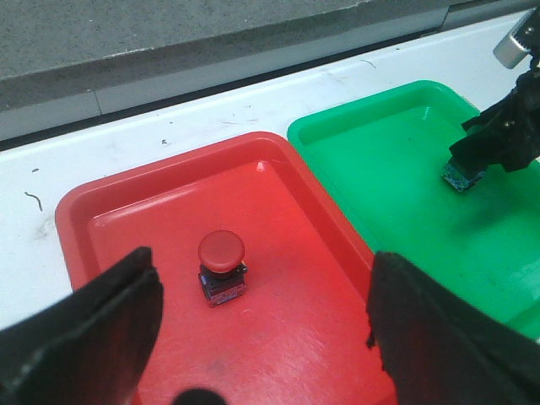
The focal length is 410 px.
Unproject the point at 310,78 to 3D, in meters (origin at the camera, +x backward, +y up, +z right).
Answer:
(-0.625, 0.158, 0.060)

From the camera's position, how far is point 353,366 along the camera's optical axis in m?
0.359

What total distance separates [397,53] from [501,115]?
0.330 m

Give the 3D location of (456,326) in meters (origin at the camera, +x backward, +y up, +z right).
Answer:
(-0.075, -0.026, 0.034)

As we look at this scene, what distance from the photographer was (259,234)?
0.439m

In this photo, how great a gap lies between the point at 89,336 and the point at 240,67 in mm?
538

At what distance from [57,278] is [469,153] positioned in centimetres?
43.0

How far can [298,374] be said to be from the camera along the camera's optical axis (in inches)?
13.88

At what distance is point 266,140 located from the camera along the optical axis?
49.0 centimetres

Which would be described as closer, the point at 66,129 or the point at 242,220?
the point at 242,220

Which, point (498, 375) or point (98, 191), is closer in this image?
point (498, 375)

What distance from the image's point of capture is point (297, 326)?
37.8cm

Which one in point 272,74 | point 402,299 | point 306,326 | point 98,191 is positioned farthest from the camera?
point 272,74

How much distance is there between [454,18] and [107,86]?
0.602 metres

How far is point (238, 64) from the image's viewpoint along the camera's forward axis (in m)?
0.570

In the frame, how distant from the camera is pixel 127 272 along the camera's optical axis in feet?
0.298

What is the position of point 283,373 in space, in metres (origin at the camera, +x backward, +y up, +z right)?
(-0.352, -0.160, 0.011)

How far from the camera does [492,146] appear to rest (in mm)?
409

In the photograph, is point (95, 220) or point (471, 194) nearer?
point (95, 220)

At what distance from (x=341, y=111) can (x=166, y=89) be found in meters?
0.231

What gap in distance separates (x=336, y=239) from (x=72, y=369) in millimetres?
363

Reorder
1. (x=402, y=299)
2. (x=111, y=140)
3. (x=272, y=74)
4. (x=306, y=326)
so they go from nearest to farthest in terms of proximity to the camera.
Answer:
1. (x=402, y=299)
2. (x=306, y=326)
3. (x=111, y=140)
4. (x=272, y=74)

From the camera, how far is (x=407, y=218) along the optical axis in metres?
0.467
